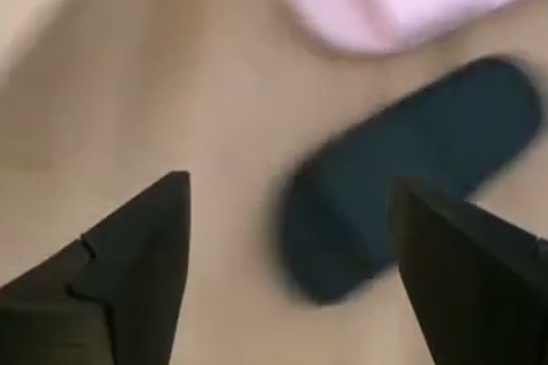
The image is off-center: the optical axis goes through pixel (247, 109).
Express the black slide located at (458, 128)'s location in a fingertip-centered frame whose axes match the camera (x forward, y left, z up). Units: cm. [26.8, -14.2, 0.4]
